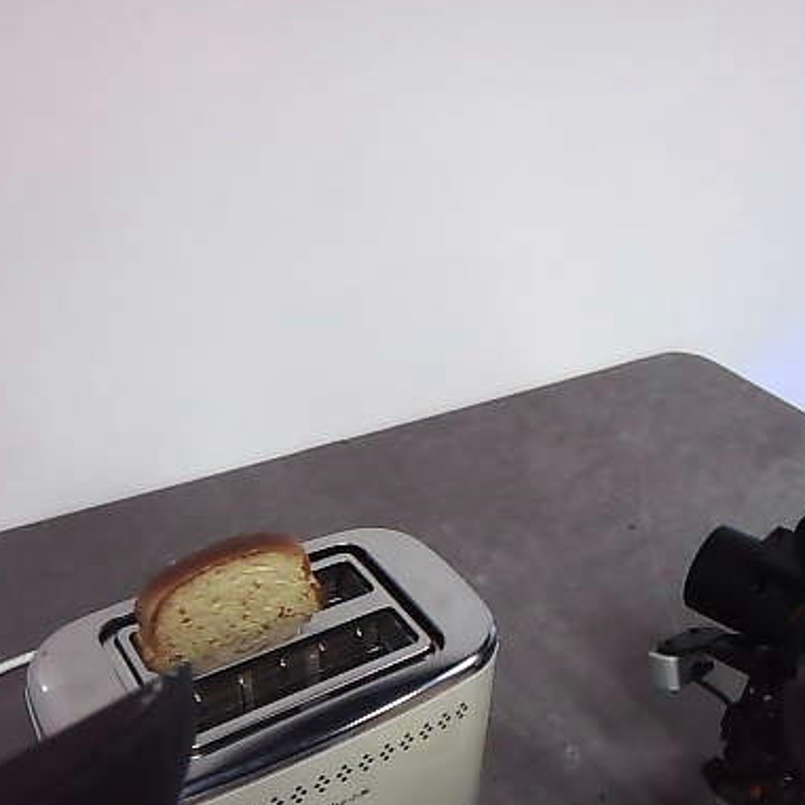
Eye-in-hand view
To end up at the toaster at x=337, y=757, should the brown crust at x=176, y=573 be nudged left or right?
Right
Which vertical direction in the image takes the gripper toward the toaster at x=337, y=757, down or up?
Down
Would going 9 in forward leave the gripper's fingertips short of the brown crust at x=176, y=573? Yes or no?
Yes
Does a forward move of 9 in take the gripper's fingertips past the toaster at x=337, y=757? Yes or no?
No
